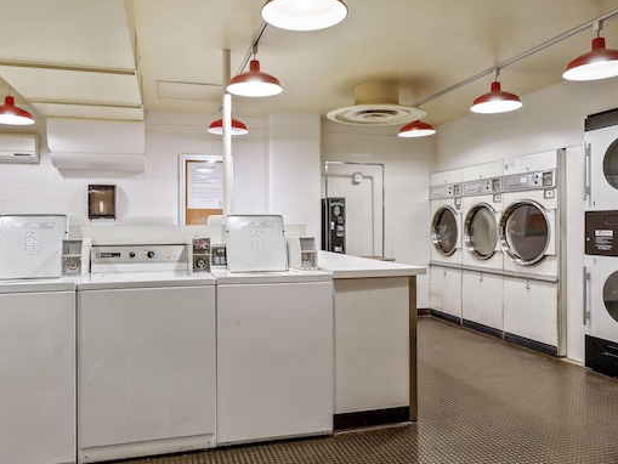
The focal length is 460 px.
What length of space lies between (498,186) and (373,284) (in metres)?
3.08

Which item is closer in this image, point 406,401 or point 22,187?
point 406,401

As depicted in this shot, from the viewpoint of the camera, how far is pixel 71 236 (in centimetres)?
269

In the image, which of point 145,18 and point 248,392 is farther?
point 145,18

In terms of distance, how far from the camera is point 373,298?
2.85 m

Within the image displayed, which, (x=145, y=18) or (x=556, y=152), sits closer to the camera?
(x=145, y=18)

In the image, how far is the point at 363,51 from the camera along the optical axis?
3.84 m

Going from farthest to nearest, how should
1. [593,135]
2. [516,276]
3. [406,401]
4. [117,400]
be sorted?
[516,276] > [593,135] > [406,401] > [117,400]

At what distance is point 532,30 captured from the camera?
138 inches

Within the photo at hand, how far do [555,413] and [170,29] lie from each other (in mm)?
3843

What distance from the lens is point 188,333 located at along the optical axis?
7.99 feet

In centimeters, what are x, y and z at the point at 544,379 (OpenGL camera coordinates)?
(193, -121, -385)

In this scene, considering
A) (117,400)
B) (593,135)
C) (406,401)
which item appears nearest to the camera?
(117,400)

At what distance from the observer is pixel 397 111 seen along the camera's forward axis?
4540 mm

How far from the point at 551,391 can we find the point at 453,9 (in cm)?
290

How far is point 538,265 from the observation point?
4737mm

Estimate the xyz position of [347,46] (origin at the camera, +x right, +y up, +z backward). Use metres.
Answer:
(0.31, 1.51, -3.73)

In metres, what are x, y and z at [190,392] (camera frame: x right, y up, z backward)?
(-0.64, -0.87, -2.44)

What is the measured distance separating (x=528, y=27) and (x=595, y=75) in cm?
66

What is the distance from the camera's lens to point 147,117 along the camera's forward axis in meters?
5.67

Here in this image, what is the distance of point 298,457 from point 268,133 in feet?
14.1

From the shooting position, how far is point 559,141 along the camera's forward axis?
15.4ft

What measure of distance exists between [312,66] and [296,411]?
9.79 ft
